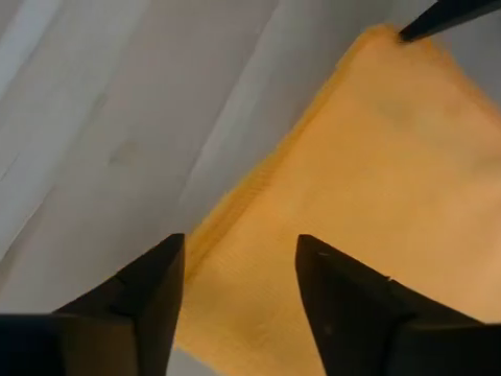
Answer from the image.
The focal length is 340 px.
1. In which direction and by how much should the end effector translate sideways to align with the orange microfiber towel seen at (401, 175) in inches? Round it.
right by 3
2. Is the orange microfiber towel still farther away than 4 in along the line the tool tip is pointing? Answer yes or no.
no
